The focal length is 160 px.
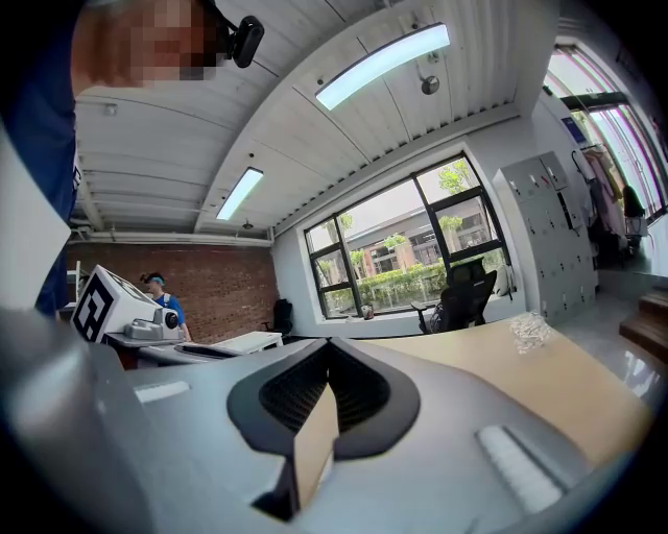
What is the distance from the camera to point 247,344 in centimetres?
123.5

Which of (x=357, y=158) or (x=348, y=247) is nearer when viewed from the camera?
(x=357, y=158)

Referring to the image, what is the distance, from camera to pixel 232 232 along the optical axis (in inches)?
126.35

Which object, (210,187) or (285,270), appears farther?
(285,270)

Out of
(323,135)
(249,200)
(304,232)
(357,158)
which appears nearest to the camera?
(323,135)

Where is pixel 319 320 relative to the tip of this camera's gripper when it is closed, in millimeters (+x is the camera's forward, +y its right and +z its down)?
(3030, -263, 1196)

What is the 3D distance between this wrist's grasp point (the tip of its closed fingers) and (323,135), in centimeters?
210.0

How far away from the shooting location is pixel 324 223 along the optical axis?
128.43 inches

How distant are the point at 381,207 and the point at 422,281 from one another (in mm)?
1425

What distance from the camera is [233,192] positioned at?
159.9cm

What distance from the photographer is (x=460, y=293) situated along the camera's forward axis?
860mm

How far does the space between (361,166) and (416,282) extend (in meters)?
2.056

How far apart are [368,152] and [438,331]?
2376 millimetres

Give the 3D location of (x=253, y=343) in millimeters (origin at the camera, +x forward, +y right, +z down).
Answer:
(1247, -730, 760)

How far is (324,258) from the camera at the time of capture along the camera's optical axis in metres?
3.294

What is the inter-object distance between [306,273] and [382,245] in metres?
1.629

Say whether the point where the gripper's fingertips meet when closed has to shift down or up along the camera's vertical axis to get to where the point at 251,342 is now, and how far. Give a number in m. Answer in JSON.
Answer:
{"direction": "down", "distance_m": 0.725}

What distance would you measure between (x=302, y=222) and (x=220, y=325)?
104.28 inches

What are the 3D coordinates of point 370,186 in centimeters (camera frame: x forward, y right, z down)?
(236.2, 60.2, -121.4)

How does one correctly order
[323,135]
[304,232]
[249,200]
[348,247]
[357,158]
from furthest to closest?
[304,232] > [348,247] > [249,200] > [357,158] > [323,135]

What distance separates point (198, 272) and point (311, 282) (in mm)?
2257

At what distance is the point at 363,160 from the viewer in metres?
2.118

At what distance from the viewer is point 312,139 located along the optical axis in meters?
1.568

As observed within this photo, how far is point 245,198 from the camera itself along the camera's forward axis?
2.290m

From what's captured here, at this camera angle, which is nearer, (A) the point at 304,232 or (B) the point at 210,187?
(B) the point at 210,187

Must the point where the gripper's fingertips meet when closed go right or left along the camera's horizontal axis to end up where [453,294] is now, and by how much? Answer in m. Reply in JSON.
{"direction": "right", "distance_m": 0.805}

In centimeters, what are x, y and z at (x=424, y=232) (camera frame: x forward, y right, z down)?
(222.3, 142.7, -45.2)
